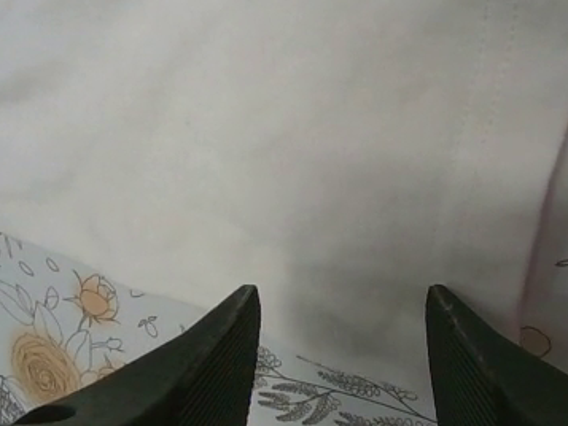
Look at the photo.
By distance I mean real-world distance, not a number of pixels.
Point (134, 154) from point (365, 164), distance?
around 7.5cm
Point (276, 15) and point (169, 108): which is further from the camera?
point (169, 108)
Is it the case that point (365, 164) lies farther from the camera than point (37, 294)? Return a boolean.
false
Check which of point (134, 154) and point (398, 267) is farther from the camera.
point (134, 154)
